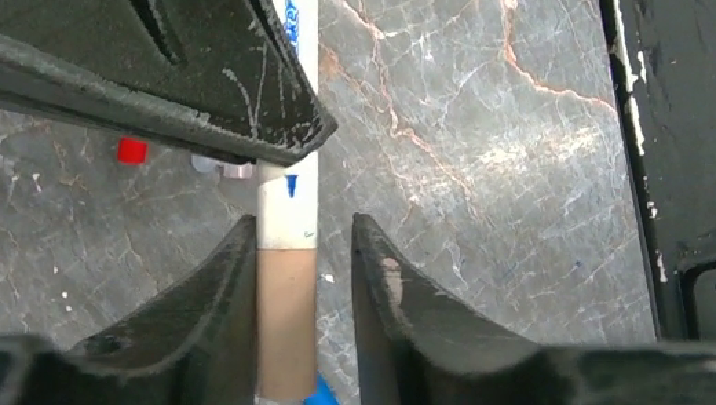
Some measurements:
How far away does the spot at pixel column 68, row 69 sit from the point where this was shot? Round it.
around 8 centimetres
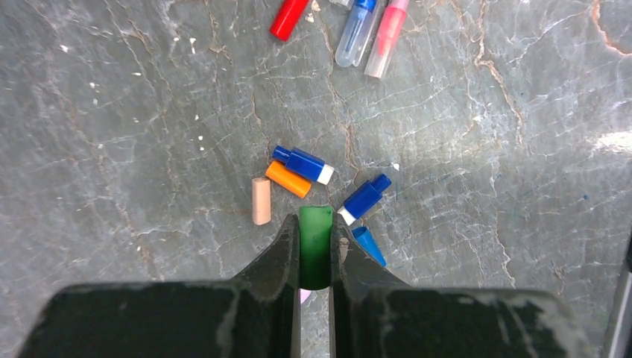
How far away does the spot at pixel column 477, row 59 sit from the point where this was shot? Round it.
around 19 centimetres
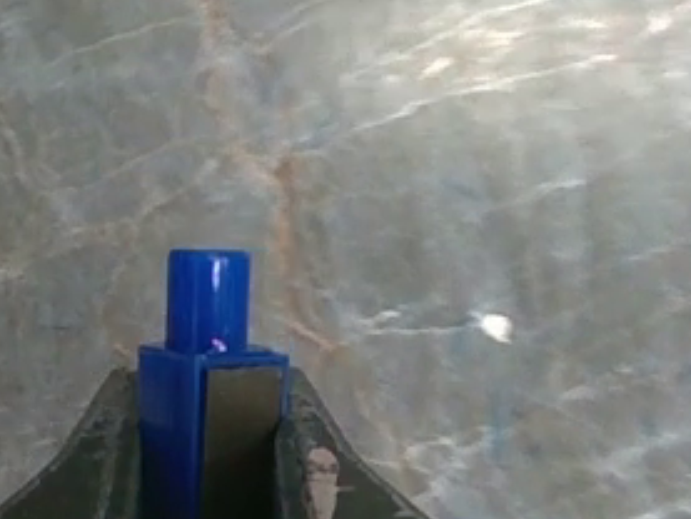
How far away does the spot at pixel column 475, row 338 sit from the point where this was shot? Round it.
around 17 centimetres
